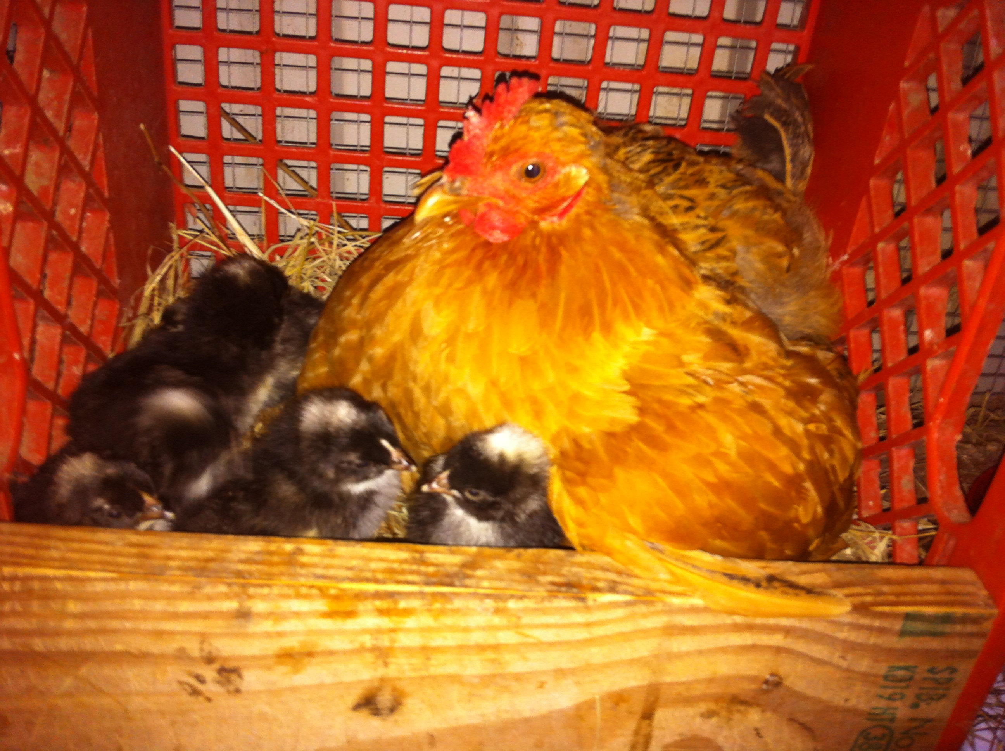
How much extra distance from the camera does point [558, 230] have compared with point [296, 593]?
8.1 cm
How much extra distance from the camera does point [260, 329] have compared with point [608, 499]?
11.6 cm
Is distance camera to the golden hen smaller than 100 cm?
yes
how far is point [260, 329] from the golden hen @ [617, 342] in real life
21.9 cm
